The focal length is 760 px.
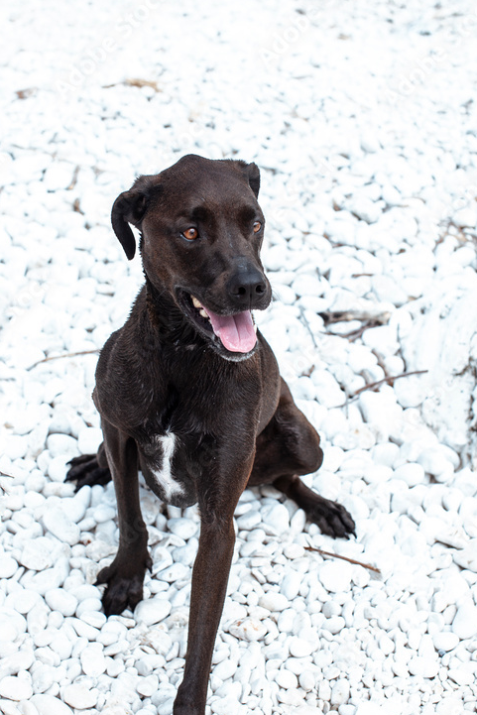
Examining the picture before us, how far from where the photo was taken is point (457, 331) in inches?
179

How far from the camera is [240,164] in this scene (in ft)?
10.1

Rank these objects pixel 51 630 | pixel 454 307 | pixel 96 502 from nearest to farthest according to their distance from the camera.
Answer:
pixel 51 630, pixel 96 502, pixel 454 307

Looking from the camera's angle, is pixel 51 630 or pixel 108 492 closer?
pixel 51 630

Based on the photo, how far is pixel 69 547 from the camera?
3497 millimetres

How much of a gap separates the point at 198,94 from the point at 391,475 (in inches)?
172

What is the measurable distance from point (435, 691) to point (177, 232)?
6.60 feet

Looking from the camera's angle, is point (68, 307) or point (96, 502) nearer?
point (96, 502)

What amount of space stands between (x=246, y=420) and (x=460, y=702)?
1353mm

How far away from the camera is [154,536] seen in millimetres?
3616

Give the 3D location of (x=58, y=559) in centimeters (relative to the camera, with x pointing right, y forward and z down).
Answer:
(-81, 341, 91)

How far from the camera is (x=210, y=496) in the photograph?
2777 mm

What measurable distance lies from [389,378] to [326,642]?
1762 millimetres

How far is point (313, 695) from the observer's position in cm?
297

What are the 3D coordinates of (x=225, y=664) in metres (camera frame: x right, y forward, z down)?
(-0.05, 3.07, 1.24)

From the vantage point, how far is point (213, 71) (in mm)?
7357

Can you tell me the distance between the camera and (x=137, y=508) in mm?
3207

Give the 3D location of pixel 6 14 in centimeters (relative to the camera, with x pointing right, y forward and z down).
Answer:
(-253, 833, -374)

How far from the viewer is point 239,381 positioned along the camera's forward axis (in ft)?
9.28

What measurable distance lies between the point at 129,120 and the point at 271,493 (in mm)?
3866

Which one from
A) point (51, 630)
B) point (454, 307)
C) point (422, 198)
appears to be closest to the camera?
point (51, 630)

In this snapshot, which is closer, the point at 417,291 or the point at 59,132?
the point at 417,291

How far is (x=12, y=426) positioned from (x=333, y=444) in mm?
1728
